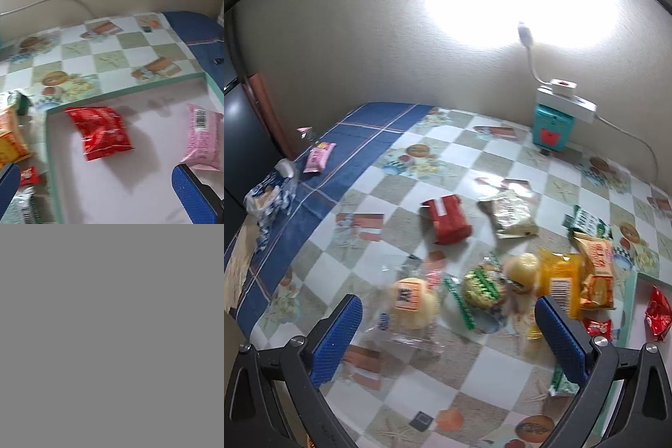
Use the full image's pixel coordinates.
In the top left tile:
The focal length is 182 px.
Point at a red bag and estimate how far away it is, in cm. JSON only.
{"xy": [100, 133], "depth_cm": 23.1}
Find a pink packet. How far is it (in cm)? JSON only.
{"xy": [204, 139], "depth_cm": 20.7}
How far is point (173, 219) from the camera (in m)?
0.189
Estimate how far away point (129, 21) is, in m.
0.429
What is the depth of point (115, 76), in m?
0.333
